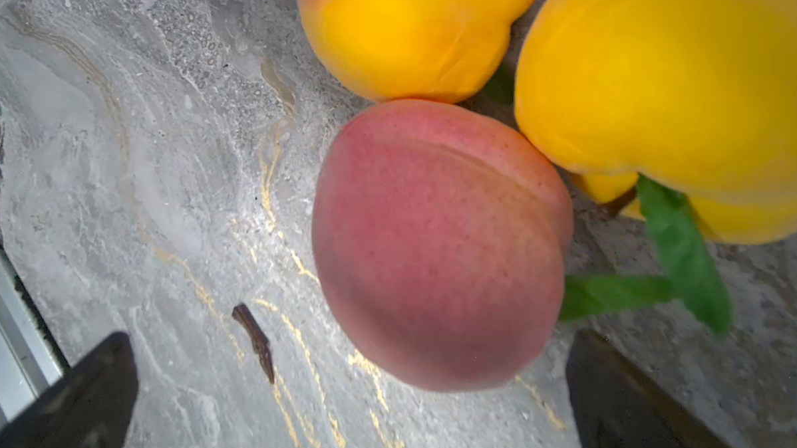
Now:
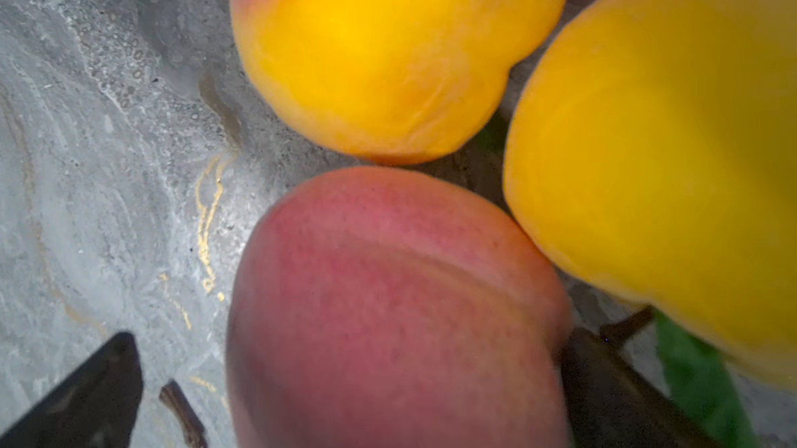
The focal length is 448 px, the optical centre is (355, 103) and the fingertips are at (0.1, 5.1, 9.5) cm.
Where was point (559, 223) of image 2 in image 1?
[560, 112]
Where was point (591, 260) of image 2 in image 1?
[584, 135]
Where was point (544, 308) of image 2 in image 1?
[545, 193]
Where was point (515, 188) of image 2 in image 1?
[523, 103]
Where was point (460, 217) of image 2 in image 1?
[479, 126]
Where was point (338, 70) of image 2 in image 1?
[386, 29]
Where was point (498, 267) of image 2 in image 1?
[508, 160]
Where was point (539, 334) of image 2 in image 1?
[542, 209]
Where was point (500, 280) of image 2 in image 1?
[509, 168]
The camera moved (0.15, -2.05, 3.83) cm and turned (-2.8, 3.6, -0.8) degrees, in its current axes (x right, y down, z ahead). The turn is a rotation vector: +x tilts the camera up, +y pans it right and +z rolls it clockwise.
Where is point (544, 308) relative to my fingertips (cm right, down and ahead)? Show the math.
Match in image 1: (545, 193)
Lens distortion: small
Corrected for the turn = (545, 193) rotated by (2.8, -3.6, 0.8) degrees = (510, 171)
Shift in y = 171 - 308 = -137 px
Pixels from centre = 171 - 103 = 68 px
Depth = (focal length * move down - pixels from centre * move ahead) / shift = (448 * (-2.05) - 68 * 3.83) / (-137) = (-918.4 - 260.44) / (-137) = -1178.84 / (-137) = 8.6 cm
Right of the camera ~ 3.6 cm
Down from the camera ~ 3.7 cm
From the fingertips = (right, down, depth) - fingertips = (3.6, 3.7, 8.6) - (0.1, 5.1, 9.5) = (3.5, -1.4, -0.9) cm
Between the fingers? maybe
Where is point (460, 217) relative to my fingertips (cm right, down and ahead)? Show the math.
Match in image 1: (479, 126)
Lens distortion: small
Corrected for the turn = (479, 126) rotated by (2.8, -3.6, 0.8) degrees = (449, 105)
Shift in y = 105 - 217 = -112 px
Pixels from centre = 105 - 103 = 2 px
Depth = (focal length * move down - pixels from centre * move ahead) / shift = (448 * (-2.05) - 2 * 3.83) / (-112) = (-918.4 - 7.66) / (-112) = -926.06 / (-112) = 8.3 cm
Right of the camera = (x - centre x) * depth / focal length = (460 - 355) * 8.3 / 448 = 1.9 cm
Down from the camera = (y - centre y) * depth / focal length = (217 - 103) * 8.3 / 448 = 2.1 cm
From the fingertips = (right, down, depth) - fingertips = (1.9, 2.1, 8.3) - (0.1, 5.1, 9.5) = (1.8, -3.0, -1.2) cm
Between the fingers? no
